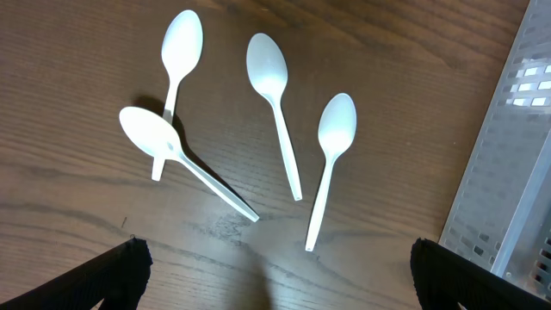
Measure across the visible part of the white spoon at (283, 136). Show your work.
Actual span ≈ 16.8 cm
Opposite edges: (258, 33), (299, 199)
Apparent span = √((299 - 258)² + (199 - 33)²) = 171 px
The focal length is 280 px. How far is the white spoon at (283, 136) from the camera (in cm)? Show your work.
Depth = focal length × actual span / apparent span = 280 × 16.8 / 171 = 27.5 cm
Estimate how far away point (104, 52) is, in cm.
26.6
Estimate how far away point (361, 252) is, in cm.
30.5
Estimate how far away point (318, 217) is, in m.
0.296
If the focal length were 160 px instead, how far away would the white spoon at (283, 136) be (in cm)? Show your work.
Depth = focal length × actual span / apparent span = 160 × 16.8 / 171 = 15.7 cm
